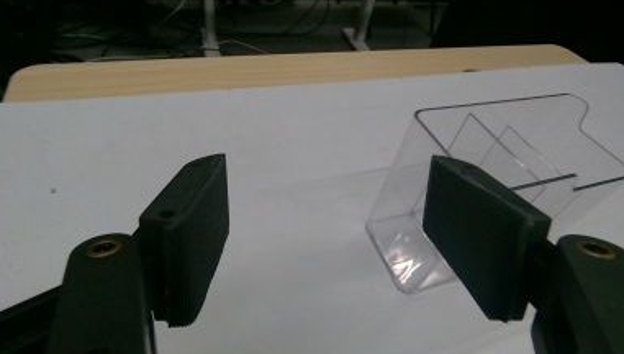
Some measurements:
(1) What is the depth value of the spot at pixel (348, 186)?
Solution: 28.8 cm.
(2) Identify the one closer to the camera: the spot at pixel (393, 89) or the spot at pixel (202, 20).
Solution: The spot at pixel (393, 89), by the look of it.
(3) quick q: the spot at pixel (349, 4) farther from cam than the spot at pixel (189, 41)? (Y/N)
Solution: Y
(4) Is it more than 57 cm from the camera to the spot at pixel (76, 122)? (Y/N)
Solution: N
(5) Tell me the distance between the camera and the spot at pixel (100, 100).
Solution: Roughly 30.9 cm.
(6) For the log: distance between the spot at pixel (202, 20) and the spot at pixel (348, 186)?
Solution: Around 154.7 cm.
